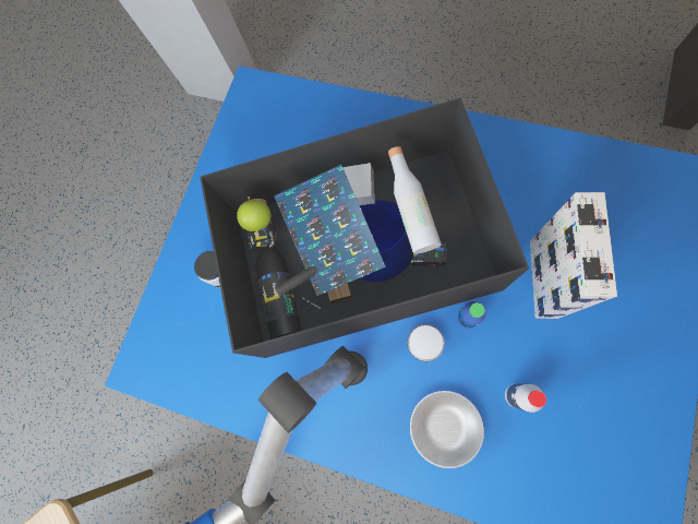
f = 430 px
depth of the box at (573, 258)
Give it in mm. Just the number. 794
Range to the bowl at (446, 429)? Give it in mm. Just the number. 970
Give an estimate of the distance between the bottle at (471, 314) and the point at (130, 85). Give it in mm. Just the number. 2029
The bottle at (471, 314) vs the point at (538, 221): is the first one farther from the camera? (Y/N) N
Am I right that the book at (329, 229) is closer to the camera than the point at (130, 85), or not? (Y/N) Y
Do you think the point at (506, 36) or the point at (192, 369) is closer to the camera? point at (192, 369)
